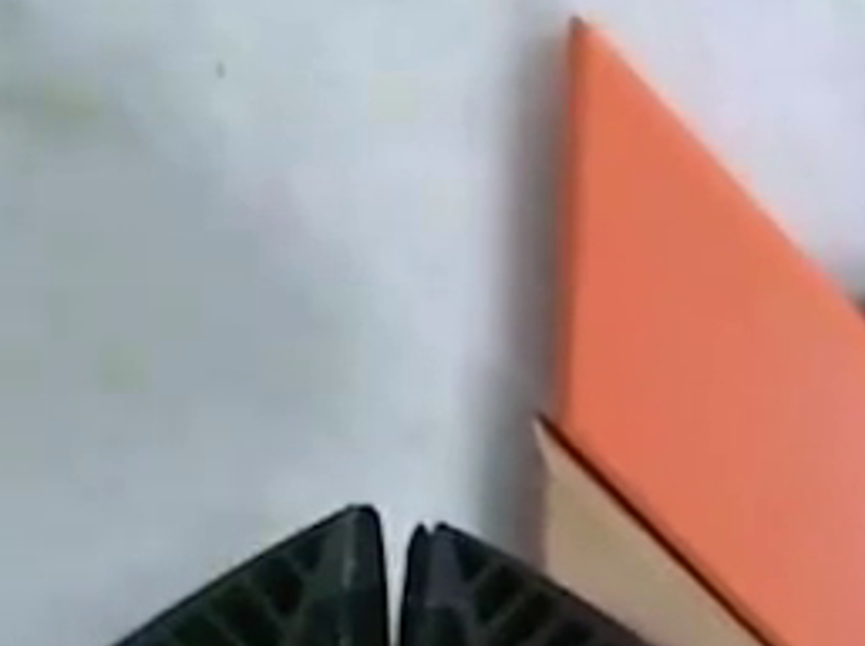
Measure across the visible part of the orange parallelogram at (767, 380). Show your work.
Physical size ≈ 2.6 cm
Edges: (630, 510), (853, 300)
Size in pixels = √((853 − 630)² + (510 − 300)²) = 306 px
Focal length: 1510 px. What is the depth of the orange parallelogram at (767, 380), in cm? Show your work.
Distance from the camera = focal length × physical size / size in pixels = 1510 × 2.6 / 306 = 12.8 cm
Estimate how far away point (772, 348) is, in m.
0.127
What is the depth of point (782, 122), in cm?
12.9
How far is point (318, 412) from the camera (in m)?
0.138
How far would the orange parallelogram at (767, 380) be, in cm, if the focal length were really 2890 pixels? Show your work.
Distance from the camera = focal length × physical size / size in pixels = 2890 × 2.6 / 306 = 24.6 cm
